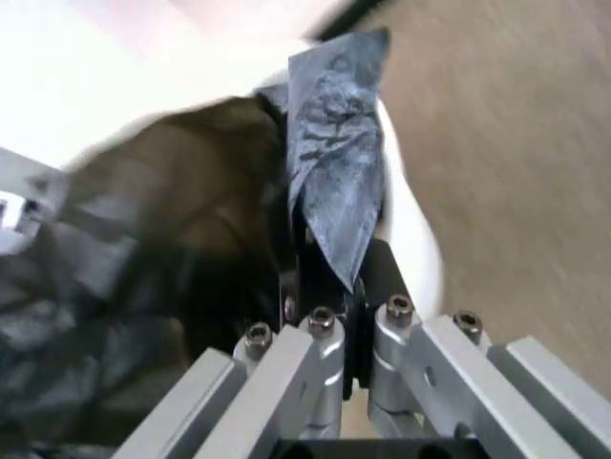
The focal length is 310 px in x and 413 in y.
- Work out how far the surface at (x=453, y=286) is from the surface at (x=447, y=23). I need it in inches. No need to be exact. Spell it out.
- Twelve inches
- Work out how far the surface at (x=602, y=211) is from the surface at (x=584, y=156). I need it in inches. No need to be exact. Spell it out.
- Two inches
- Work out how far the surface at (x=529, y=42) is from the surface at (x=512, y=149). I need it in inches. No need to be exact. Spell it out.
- Four inches
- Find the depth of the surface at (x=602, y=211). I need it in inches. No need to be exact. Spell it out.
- Thirteen inches
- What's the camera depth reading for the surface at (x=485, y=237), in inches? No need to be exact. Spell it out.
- Sixteen inches
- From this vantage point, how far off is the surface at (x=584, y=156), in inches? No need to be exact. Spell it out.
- Fourteen inches
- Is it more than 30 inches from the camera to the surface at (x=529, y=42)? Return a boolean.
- False
